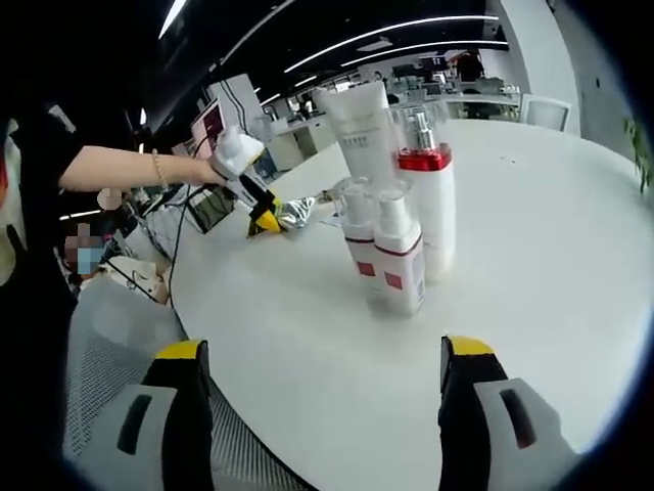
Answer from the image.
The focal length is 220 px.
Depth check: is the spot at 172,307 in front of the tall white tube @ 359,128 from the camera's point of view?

No

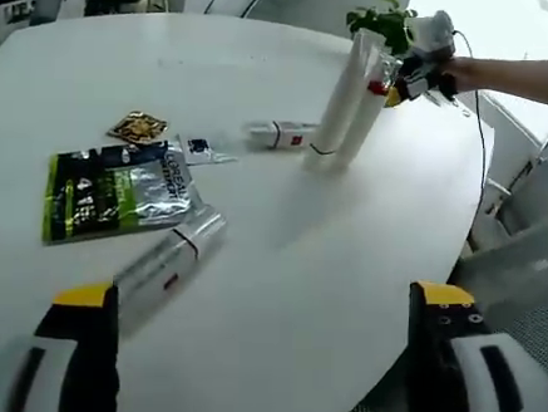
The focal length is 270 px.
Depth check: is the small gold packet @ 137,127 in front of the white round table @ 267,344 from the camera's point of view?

No

